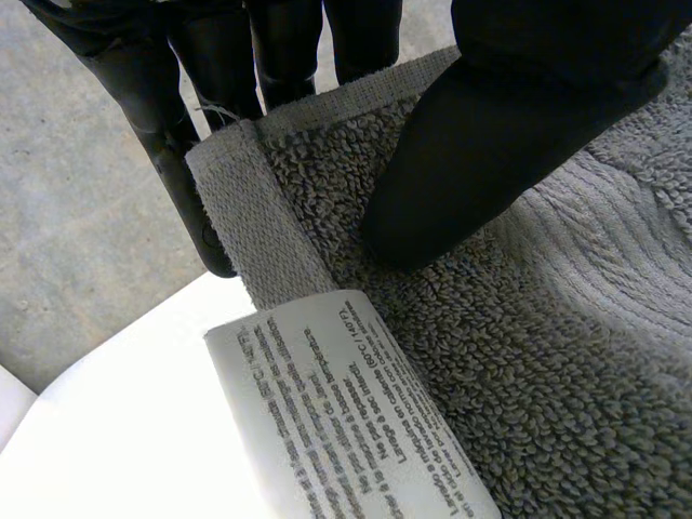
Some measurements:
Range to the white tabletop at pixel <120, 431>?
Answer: 27.3 cm
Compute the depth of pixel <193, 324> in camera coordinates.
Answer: 37.8 cm
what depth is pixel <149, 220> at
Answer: 47.3 cm
